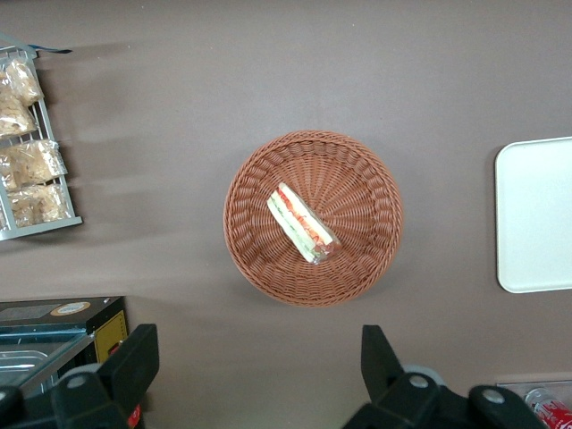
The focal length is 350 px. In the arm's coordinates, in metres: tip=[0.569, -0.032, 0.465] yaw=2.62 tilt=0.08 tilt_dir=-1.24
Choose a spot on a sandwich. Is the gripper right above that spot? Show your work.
Sandwich: at (302, 223)
Where the gripper would land: (294, 226)
Offset right in the image ≈ 0.012 m
Offset up in the image ≈ 0.005 m
Image right, in the arm's axes = (cos(yaw), sin(yaw)) = (cos(2.62), sin(2.62)) = (-0.867, 0.498)
Image up, in the arm's axes = (-sin(yaw), cos(yaw)) = (-0.498, -0.867)
Move = offset right × image right + offset up × image up = 0.012 × (-0.867, 0.498) + 0.005 × (-0.498, -0.867) = (-0.013, 0.002) m
Target = tip + move = (0.569, -0.032) + (-0.013, 0.002) = (0.556, -0.030) m
Length of the move = √((-0.013)² + 0.002²) = 0.013 m
Lined up (within 0.02 m)? 0.013 < 0.02, so yes
